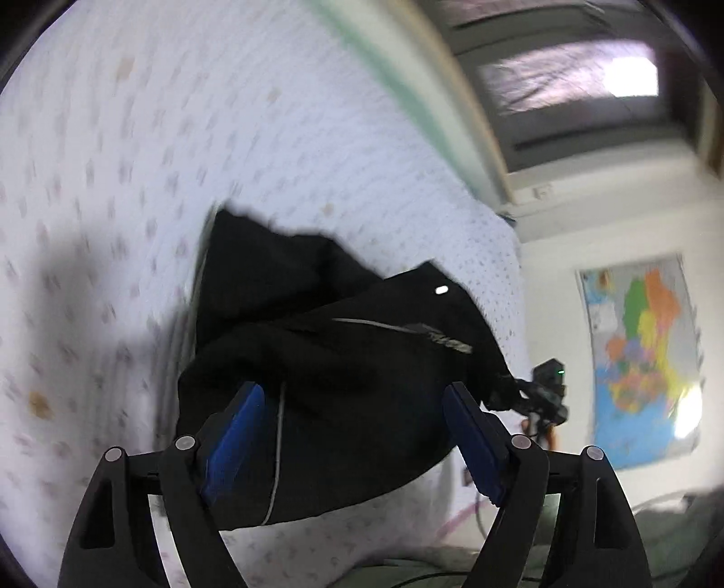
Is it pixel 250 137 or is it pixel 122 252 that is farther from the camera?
pixel 250 137

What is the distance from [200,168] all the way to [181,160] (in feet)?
0.089

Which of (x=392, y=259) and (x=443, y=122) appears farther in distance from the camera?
(x=443, y=122)

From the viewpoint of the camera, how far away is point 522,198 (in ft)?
3.334

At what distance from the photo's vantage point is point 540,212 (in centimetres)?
101.4

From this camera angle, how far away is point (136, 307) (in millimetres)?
197

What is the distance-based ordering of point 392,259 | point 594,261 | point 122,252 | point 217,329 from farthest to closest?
point 594,261 > point 392,259 > point 217,329 > point 122,252

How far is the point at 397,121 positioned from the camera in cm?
61.5

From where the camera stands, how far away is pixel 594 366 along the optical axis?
0.882m

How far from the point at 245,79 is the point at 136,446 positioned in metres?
0.480

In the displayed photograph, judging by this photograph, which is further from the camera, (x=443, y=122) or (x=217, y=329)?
(x=443, y=122)

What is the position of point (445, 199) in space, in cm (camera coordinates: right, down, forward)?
(26.6, -33.0, 78.2)

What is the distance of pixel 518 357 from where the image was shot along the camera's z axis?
905 millimetres

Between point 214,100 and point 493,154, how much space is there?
94.5cm

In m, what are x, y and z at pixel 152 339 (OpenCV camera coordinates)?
(-0.195, 0.030, 0.211)

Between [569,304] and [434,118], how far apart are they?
3.202 ft

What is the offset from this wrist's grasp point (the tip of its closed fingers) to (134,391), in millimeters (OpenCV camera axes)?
(-206, 42, 56)

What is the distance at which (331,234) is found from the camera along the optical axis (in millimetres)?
429

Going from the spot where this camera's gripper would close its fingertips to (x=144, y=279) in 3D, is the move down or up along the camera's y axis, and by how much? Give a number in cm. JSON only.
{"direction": "up", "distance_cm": 6.1}

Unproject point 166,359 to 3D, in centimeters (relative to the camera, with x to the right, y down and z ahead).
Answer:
(-18.6, 5.0, 22.2)

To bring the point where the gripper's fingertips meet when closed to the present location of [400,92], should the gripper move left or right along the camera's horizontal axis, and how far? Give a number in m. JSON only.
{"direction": "right", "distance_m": 0.124}

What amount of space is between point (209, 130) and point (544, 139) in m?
1.254

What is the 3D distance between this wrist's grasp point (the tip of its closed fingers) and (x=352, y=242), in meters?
0.370

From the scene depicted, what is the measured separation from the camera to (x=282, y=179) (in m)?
0.351

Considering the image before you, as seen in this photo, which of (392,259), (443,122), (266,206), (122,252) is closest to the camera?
(122,252)

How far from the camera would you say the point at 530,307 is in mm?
1122

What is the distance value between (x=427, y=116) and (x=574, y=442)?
4.645 ft
